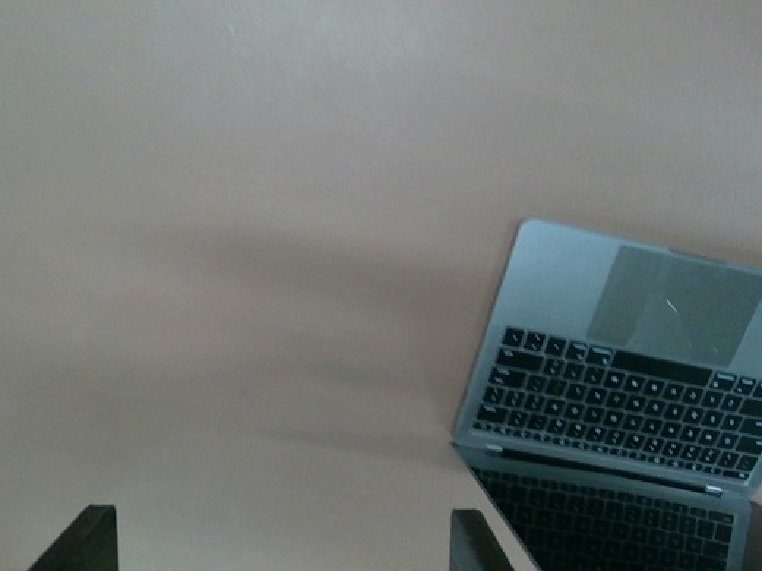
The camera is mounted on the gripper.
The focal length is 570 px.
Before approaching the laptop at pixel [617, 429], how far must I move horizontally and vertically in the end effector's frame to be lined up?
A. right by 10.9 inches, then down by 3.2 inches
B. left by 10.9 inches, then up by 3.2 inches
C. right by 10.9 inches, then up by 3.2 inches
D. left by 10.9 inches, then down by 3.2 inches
A

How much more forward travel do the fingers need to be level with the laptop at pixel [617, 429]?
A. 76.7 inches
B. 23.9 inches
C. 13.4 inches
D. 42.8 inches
C

